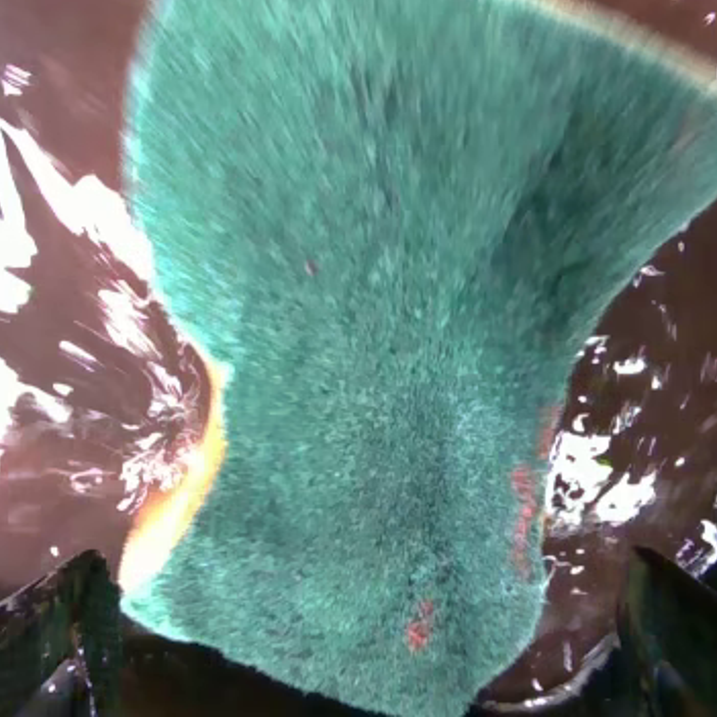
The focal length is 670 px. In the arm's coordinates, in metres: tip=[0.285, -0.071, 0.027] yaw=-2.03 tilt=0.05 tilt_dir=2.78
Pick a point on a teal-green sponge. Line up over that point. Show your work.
Teal-green sponge: pixel (423, 154)
Where the gripper would land: (365, 445)
Gap right in the image ≈ 0.008 m
Gap up in the image ≈ 0.054 m
Image right, in the arm's axes = (cos(yaw), sin(yaw)) = (cos(-2.03), sin(-2.03)) = (-0.443, -0.896)
Image up, in the arm's axes = (-sin(yaw), cos(yaw)) = (0.896, -0.443)
Move = gap right * image right + gap up * image up = 0.008 * (-0.443, -0.896) + 0.054 * (0.896, -0.443) = (0.045, -0.031) m
Target = tip + move = (0.285, -0.071) + (0.045, -0.031) = (0.330, -0.102) m
Distance to move = sqrt(0.045^2 + (-0.031)^2) = 0.055 m
Lined up already (within 0.02 m)? 0.055 >= 0.02, so no
